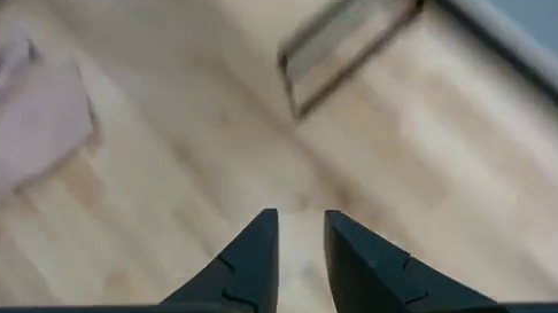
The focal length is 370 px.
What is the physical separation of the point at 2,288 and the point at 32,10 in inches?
14.74

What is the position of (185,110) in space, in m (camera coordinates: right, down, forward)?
(-0.117, -0.057, 0.471)

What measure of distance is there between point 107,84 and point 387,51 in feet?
1.17

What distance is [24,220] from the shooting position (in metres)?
0.47

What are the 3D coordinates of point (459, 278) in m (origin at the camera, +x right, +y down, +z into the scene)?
(0.198, 0.133, 0.407)

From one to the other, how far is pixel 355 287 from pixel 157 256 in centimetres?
41.0

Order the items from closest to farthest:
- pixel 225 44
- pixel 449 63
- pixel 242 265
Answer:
pixel 242 265 < pixel 449 63 < pixel 225 44

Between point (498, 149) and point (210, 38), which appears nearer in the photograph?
point (498, 149)

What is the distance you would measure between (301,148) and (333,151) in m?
0.04

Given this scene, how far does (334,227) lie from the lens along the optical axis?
0.320 ft

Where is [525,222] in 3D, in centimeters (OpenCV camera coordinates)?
(27.0, 7.3, 40.8)

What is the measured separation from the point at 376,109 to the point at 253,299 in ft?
1.35

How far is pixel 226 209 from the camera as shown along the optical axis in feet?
1.47

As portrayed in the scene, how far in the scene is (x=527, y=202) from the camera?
0.41 m

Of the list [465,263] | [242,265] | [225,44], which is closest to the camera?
[242,265]

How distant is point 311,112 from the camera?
0.45 metres

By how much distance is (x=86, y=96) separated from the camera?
0.49 metres

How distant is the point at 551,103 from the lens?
423 millimetres

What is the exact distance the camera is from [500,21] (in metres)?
0.43

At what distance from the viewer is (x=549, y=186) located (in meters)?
0.41

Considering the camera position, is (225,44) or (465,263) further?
(225,44)

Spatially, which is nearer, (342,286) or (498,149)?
(342,286)

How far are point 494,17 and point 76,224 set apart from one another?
561 millimetres
